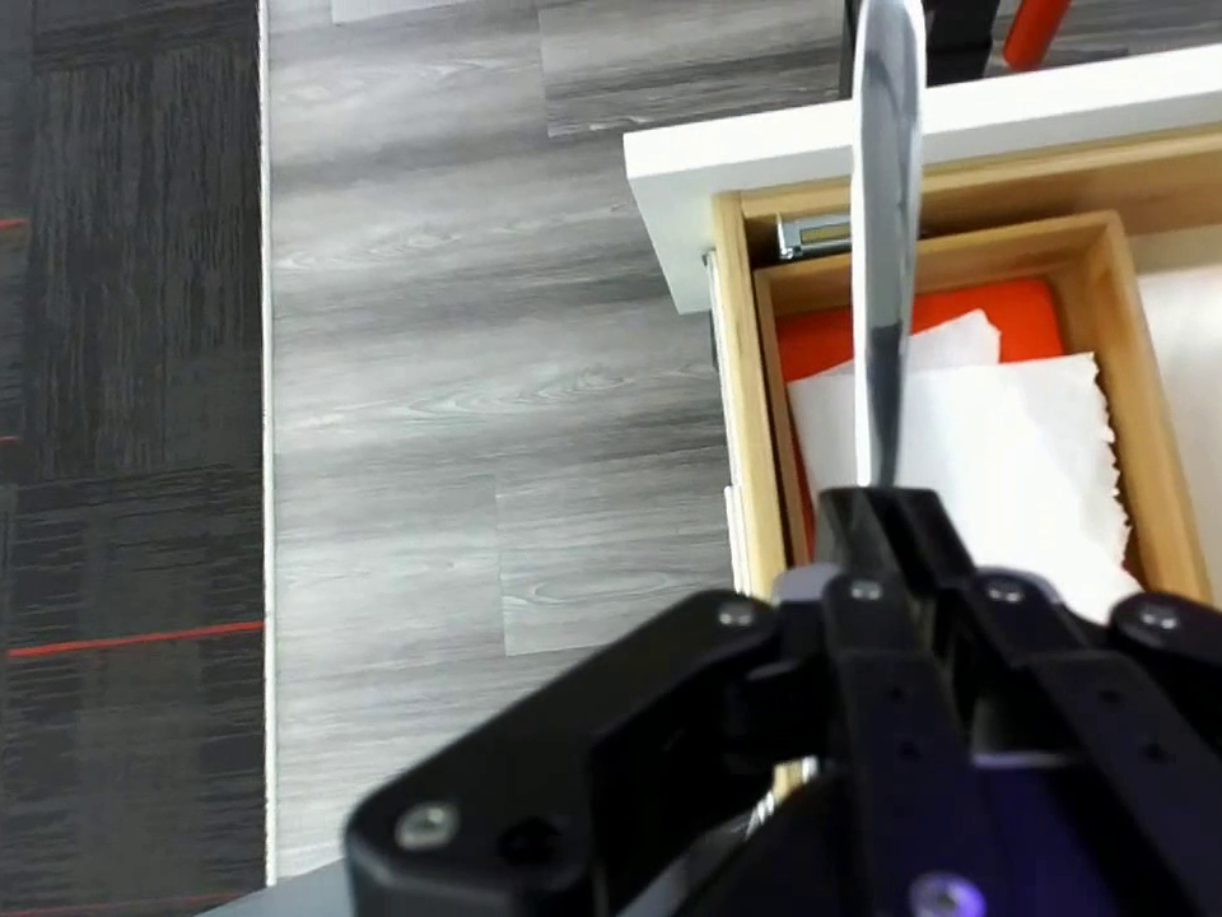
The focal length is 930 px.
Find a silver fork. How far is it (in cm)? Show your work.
Position in the image: (886, 243)
Opposite edges: (852, 242), (917, 244)
Size in pixels = sqrt((917 - 852)^2 + (244 - 242)^2) = 65 px
Actual size ≈ 1.2 cm
Distance from the camera = focal length * actual size / size in pixels = 930 * 1.2 / 65 = 17.2 cm
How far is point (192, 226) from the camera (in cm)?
130.6
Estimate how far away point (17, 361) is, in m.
1.289
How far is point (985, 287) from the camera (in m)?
0.431
